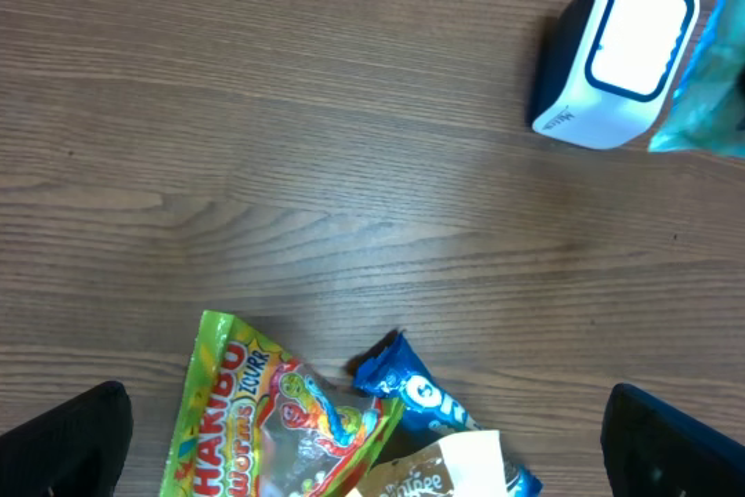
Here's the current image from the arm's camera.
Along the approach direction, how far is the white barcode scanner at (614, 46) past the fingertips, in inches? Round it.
12in
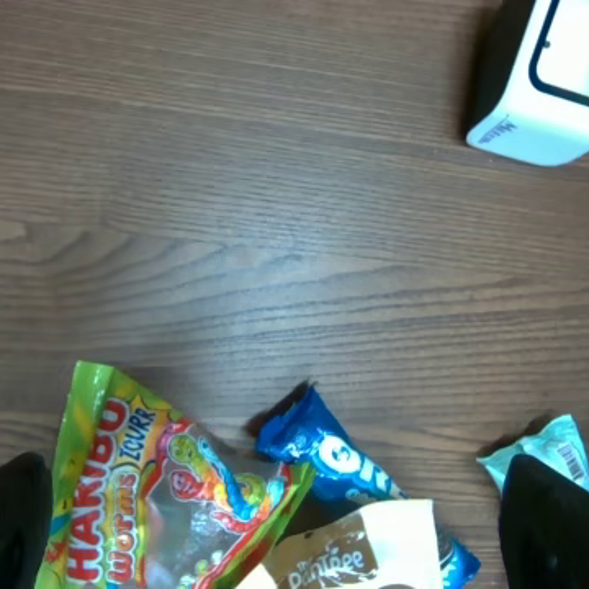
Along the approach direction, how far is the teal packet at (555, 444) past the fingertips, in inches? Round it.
10in
